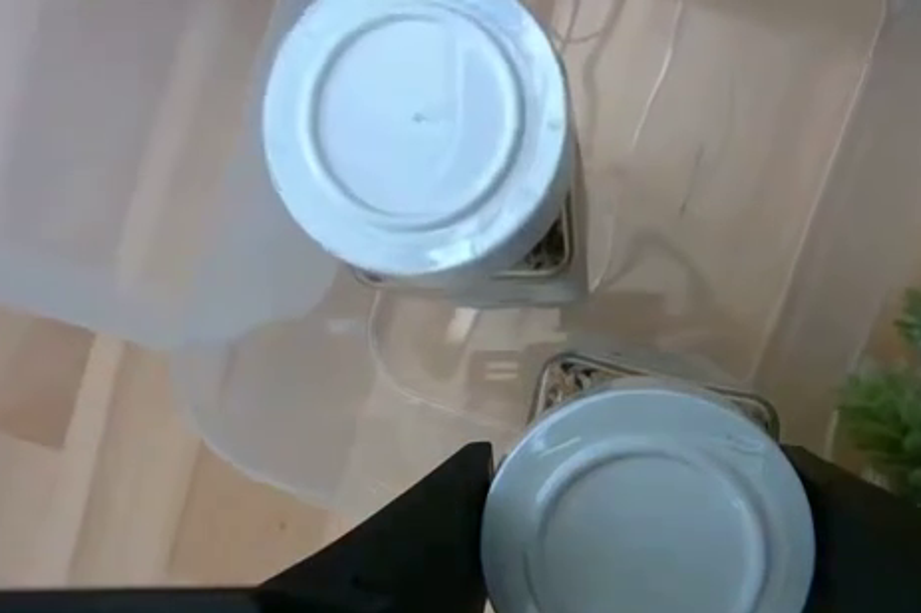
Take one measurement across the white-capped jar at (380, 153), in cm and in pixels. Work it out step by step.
Physical span ≈ 4.4 cm
Opposite edges: (265, 153), (577, 153)
Span in the image = 577 - 265 = 312 px
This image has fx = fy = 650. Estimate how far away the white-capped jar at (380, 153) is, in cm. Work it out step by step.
Distance = focal length · physical span / span in the image = 650 · 4.4 / 312 = 9.2 cm
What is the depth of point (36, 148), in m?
0.210
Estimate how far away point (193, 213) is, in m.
0.209
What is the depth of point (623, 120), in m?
0.200
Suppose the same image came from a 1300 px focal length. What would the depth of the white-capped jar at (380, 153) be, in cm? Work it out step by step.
Distance = focal length · physical span / span in the image = 1300 · 4.4 / 312 = 18.3 cm
